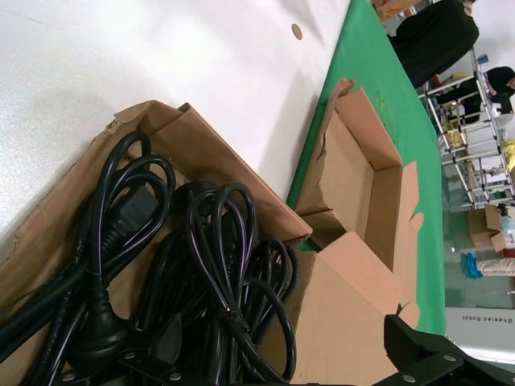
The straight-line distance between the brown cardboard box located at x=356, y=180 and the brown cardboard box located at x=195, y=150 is 35 cm.
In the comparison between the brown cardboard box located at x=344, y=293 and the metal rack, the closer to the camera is the brown cardboard box.
